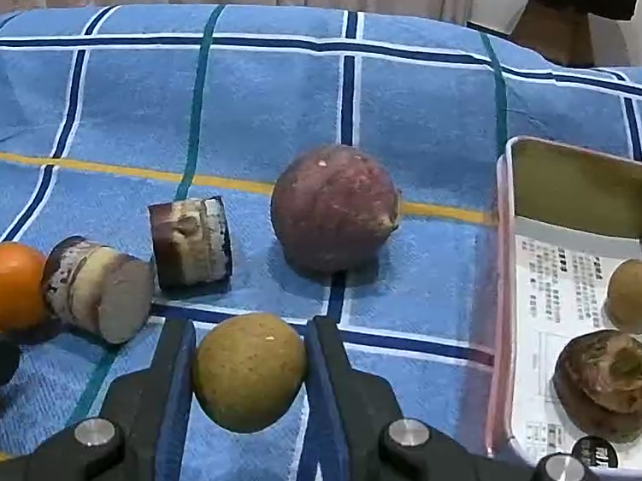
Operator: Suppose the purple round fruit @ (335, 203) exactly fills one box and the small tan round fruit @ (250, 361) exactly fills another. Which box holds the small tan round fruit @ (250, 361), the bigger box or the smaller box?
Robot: The smaller box
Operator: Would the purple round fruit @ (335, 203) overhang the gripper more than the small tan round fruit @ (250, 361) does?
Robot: Yes
